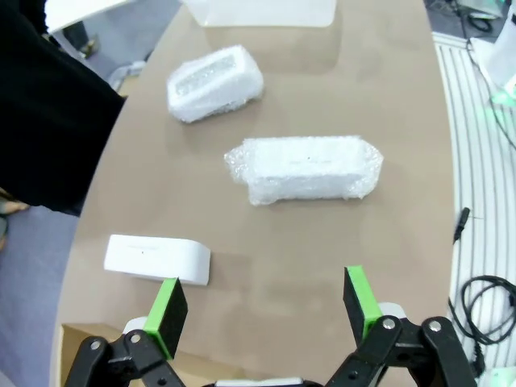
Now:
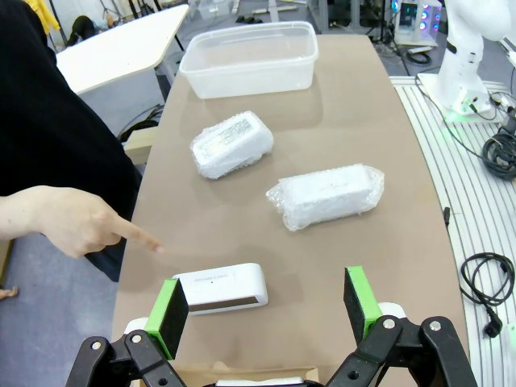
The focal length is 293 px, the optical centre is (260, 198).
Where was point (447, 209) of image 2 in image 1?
[467, 210]
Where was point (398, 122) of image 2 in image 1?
[431, 90]
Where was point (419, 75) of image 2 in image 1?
[472, 39]
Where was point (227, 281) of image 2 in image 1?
[158, 255]
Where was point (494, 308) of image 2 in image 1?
[484, 347]
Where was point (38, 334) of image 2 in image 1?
[42, 247]
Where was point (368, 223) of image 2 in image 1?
[355, 213]
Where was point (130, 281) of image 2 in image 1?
[86, 226]
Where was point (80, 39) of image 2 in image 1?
out of view
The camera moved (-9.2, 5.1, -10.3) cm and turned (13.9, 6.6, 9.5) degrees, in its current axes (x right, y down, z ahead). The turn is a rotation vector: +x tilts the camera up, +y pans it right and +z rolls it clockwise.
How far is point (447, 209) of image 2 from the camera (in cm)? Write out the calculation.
In image 1: (467, 210)
Lens distortion: too large to triangulate
Depth ≈ 58.1 cm
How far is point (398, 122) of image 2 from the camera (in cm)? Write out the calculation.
In image 1: (431, 90)
Lens distortion: too large to triangulate
Depth ≈ 58.5 cm
